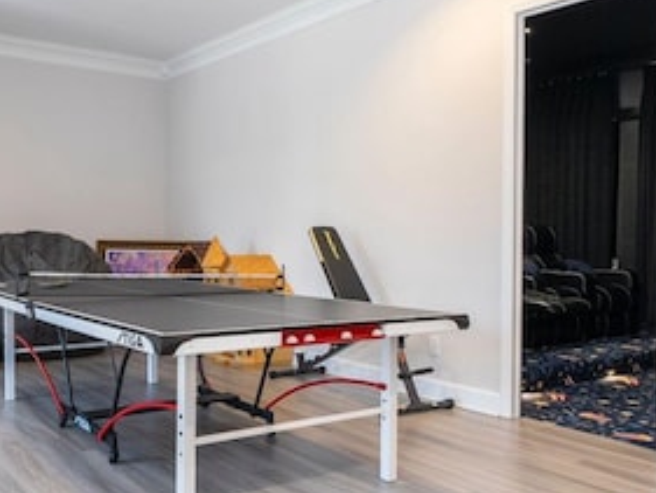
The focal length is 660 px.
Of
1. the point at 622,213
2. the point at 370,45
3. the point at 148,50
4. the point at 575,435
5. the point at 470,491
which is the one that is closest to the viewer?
the point at 470,491

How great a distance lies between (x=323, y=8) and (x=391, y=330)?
346 cm

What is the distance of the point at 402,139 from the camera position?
4.93m

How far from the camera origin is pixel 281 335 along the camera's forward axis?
8.26ft

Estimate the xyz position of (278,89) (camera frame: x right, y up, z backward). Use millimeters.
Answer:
(-473, 1404, -5959)

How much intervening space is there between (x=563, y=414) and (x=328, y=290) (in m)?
1.92

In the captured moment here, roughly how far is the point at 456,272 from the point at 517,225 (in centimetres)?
50

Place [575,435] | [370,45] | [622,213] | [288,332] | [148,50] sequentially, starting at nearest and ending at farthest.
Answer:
[288,332]
[575,435]
[370,45]
[148,50]
[622,213]

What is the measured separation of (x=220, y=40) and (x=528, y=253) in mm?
3758

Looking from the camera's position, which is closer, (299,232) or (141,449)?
(141,449)

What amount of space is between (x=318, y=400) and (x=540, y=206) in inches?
184

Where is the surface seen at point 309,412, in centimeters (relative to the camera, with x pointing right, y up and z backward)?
(-15, -103, -421)

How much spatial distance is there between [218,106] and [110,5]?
163 centimetres

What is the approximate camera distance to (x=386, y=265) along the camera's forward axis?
5.05 meters

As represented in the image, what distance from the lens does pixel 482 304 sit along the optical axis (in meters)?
4.48

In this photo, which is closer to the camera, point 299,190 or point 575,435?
point 575,435

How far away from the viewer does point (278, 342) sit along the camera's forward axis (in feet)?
8.28

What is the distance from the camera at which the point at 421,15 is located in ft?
15.7

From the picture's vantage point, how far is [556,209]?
8338 mm

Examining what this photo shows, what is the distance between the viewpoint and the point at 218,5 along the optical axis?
5.51 m

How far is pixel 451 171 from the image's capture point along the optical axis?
15.2ft

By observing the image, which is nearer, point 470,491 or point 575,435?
point 470,491

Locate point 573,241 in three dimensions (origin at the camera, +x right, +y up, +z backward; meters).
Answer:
(2.65, 0.06, -8.30)
